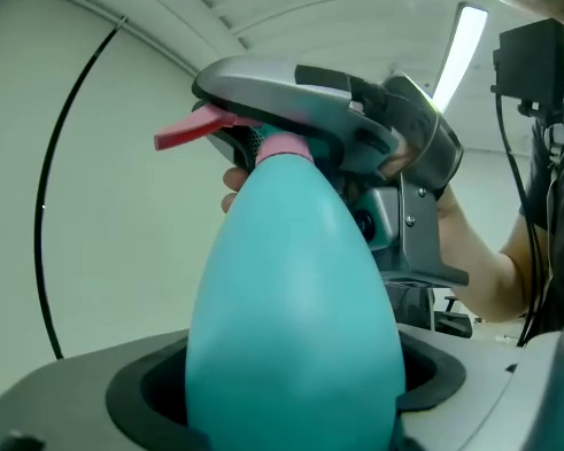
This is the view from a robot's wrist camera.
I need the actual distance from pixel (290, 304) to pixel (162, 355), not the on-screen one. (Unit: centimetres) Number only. 6.5
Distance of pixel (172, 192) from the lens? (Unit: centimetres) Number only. 103.3
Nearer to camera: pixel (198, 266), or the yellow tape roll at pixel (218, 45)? Not in the image
